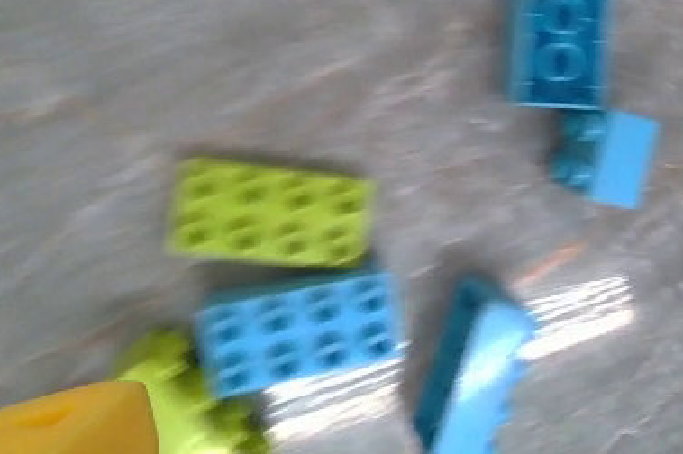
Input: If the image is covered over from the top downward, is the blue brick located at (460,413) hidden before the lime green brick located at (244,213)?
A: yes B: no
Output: B
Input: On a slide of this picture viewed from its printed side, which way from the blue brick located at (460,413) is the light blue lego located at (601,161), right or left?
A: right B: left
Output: A
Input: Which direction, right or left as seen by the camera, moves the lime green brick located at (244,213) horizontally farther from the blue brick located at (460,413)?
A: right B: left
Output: B
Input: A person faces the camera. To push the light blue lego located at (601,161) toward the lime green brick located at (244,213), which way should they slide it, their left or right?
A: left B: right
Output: B
